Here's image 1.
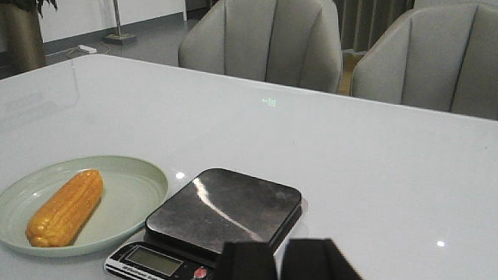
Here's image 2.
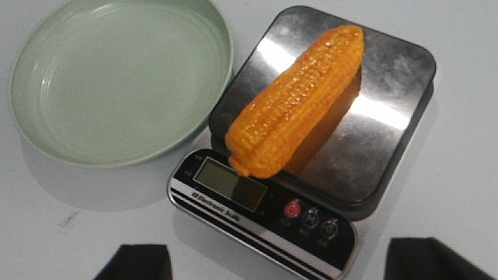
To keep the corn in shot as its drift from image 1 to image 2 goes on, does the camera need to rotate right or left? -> right
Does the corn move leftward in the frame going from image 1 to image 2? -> no
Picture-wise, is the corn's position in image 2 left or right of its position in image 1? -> right
